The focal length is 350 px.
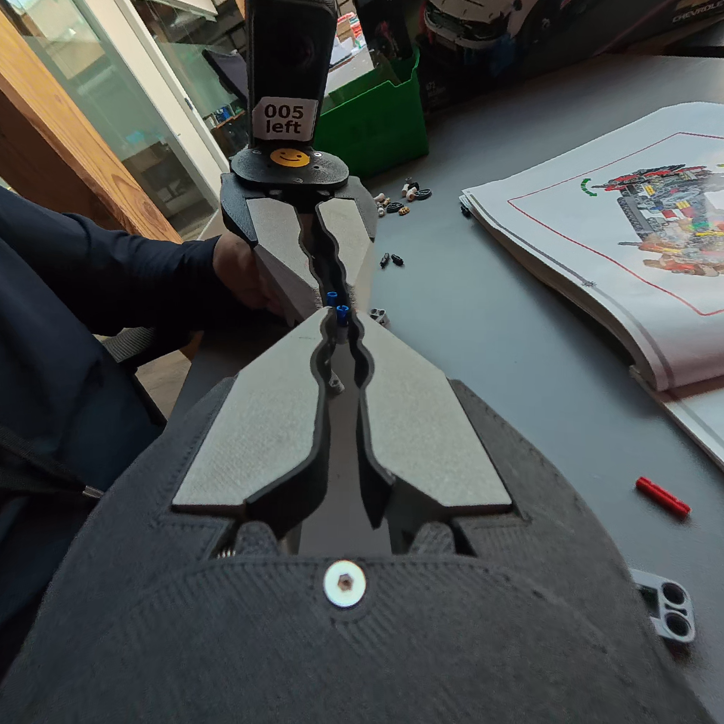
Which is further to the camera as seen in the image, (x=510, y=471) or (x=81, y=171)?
(x=81, y=171)

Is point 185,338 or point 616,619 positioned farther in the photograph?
point 185,338

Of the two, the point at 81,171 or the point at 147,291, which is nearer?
the point at 147,291

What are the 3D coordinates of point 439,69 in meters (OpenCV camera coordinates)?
(0.126, -0.487, 0.559)

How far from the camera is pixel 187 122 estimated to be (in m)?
4.264

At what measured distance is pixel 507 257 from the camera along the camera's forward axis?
266 mm

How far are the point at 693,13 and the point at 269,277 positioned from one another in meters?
0.630

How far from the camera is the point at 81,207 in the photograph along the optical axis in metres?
0.767

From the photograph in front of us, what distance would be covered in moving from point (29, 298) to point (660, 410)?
43.7 centimetres

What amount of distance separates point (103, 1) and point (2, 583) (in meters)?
5.597

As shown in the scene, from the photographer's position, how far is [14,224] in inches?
11.58

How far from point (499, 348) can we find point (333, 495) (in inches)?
5.03

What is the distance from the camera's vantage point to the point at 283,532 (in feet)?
0.244

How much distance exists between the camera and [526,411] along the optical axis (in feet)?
0.591

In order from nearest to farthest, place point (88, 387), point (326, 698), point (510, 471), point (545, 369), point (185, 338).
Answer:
1. point (326, 698)
2. point (510, 471)
3. point (545, 369)
4. point (88, 387)
5. point (185, 338)

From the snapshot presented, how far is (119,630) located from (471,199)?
343 millimetres

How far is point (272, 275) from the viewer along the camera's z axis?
0.536ft

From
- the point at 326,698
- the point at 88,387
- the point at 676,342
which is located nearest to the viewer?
the point at 326,698

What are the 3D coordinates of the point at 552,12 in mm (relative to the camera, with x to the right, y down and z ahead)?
(256, -476, 462)

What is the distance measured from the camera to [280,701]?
0.135 feet

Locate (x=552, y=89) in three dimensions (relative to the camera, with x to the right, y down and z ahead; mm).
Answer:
(254, -368, 463)

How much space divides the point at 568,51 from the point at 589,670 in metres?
0.701

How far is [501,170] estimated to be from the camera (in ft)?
1.193
